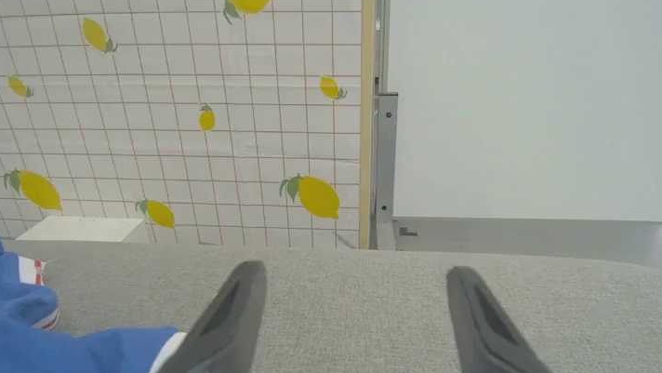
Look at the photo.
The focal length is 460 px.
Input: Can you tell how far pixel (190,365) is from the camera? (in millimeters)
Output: About 73 mm
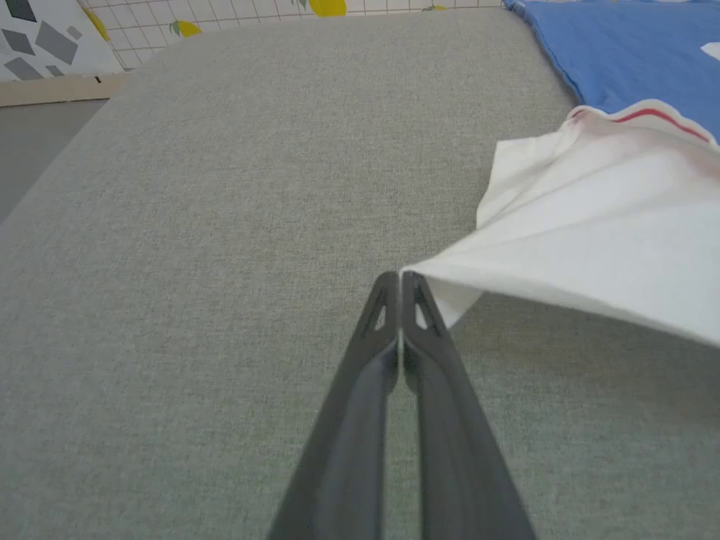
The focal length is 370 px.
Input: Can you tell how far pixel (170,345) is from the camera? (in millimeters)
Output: About 173 mm
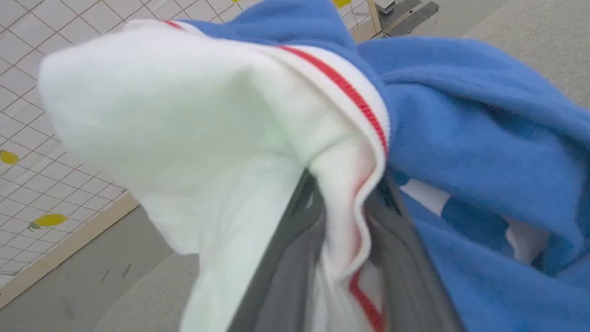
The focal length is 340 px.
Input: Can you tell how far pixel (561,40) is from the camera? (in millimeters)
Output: About 357 mm
